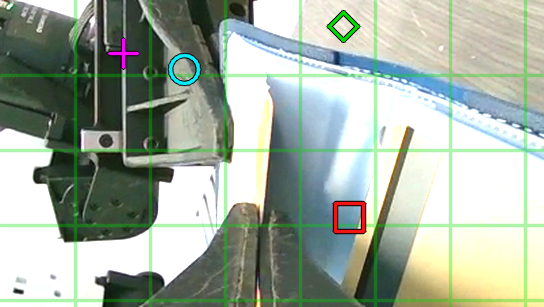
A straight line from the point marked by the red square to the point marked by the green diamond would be 42.6 centimetres long.
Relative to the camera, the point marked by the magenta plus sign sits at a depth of 24.3 centimetres.
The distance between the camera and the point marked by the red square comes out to 13.7 centimetres.
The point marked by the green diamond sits 53.9 centimetres from the camera.
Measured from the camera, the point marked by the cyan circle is 21.1 centimetres away.
